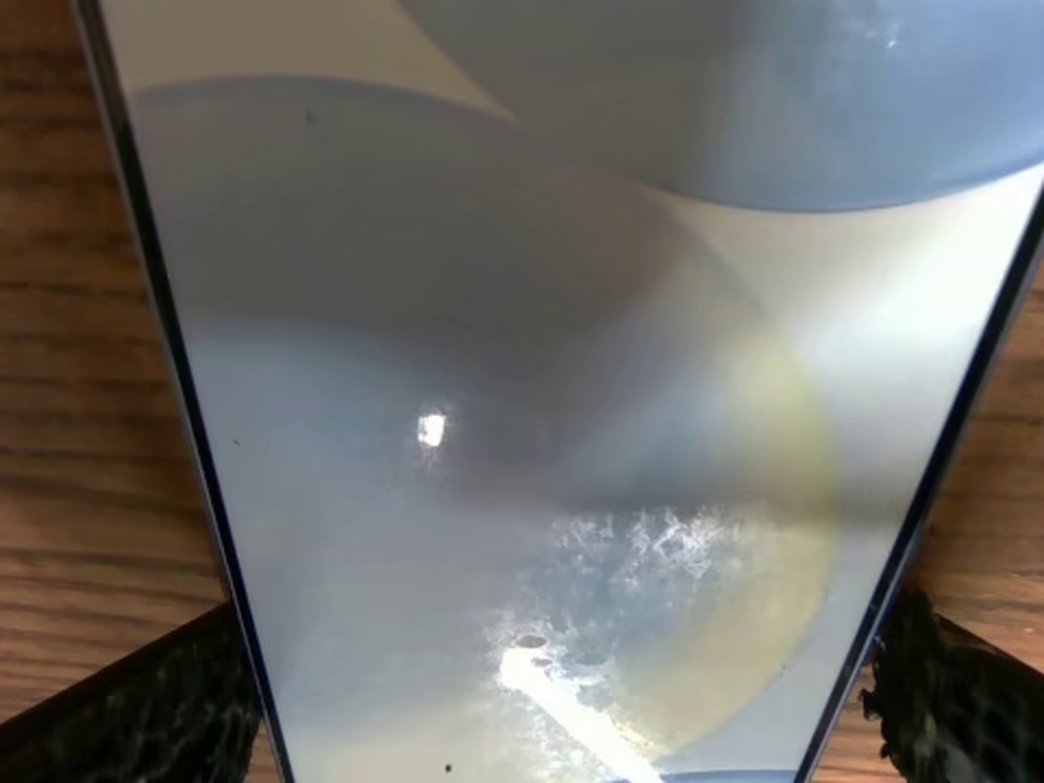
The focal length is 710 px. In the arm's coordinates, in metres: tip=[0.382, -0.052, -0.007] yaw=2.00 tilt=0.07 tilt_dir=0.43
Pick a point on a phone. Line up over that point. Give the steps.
Phone: pixel (592, 253)
Where the gripper would land: (579, 642)
Error right in the image ~ 0.001 m
Error up in the image ~ 0.056 m
Image right, in the arm's axes = (cos(yaw), sin(yaw)) = (cos(2.00), sin(2.00)) = (-0.416, 0.909)
Image up, in the arm's axes = (-sin(yaw), cos(yaw)) = (-0.909, -0.416)
Move = error right * image right + error up * image up = 0.001 * (-0.416, 0.909) + 0.056 * (-0.909, -0.416) = (-0.051, -0.022) m
Goal = tip + move = (0.382, -0.052) + (-0.051, -0.022) = (0.331, -0.074) m
Length of the move = sqrt((-0.051)**2 + (-0.022)**2) = 0.056 m
Already lined up (within 0.02 m)? 0.056 >= 0.02, so no
